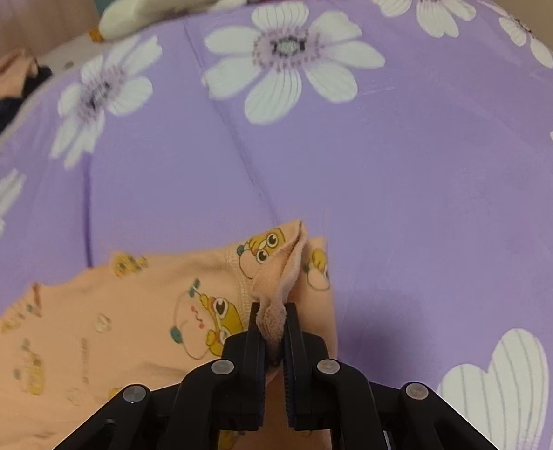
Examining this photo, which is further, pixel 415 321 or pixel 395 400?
pixel 415 321

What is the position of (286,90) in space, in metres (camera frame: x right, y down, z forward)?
(0.011, -0.142, 0.281)

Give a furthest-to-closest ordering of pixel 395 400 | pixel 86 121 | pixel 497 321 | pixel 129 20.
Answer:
1. pixel 129 20
2. pixel 86 121
3. pixel 497 321
4. pixel 395 400

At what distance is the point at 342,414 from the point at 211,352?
0.097 metres

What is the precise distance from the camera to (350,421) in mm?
53

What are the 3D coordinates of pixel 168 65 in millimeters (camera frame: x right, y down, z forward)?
(-149, -226, 340)

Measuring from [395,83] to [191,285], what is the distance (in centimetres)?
28.7

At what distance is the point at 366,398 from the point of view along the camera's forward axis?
0.201 ft

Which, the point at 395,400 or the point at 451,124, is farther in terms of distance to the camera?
the point at 451,124

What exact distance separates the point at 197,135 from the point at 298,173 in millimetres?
118

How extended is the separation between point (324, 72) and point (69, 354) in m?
0.356

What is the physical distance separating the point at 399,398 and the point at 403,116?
9.78 inches

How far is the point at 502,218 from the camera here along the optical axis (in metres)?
0.164

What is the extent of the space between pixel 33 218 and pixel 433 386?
1.406ft

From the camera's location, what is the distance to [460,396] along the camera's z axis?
109 millimetres

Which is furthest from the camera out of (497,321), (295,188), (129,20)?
(129,20)

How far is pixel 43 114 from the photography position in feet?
1.251

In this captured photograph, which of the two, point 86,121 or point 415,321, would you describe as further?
point 86,121

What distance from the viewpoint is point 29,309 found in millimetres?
180

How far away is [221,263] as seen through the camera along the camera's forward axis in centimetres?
16.2

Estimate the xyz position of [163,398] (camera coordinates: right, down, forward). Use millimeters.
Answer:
(-31, 47, 65)

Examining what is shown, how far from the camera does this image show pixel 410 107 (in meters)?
0.247

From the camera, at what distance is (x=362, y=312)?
0.149 meters
